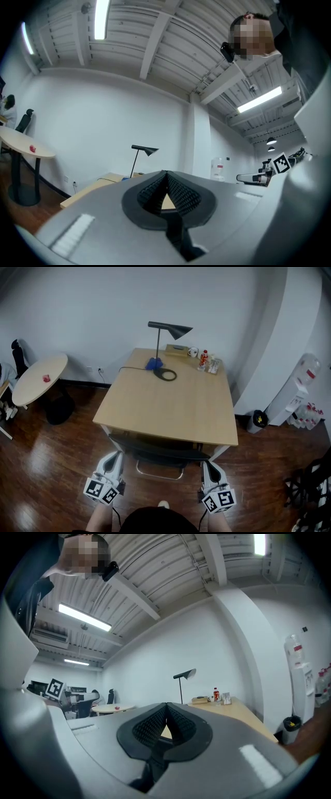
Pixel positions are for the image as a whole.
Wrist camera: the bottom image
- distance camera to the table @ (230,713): 20 in.
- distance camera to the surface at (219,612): 47 in.
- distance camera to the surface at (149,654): 78 in.
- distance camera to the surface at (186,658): 57 in.
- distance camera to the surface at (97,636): 79 in.
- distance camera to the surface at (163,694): 62 in.
